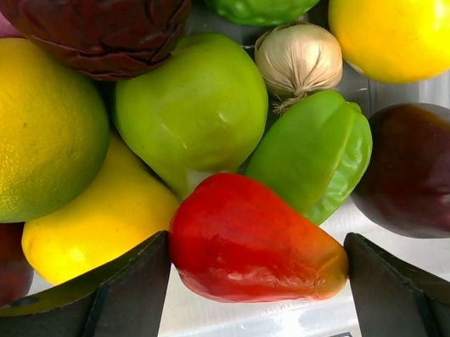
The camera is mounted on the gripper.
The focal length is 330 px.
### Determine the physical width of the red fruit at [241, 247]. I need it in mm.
66 millimetres.

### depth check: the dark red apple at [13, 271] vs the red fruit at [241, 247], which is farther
The dark red apple.

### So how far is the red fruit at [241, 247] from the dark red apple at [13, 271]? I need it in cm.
13.1 centimetres.

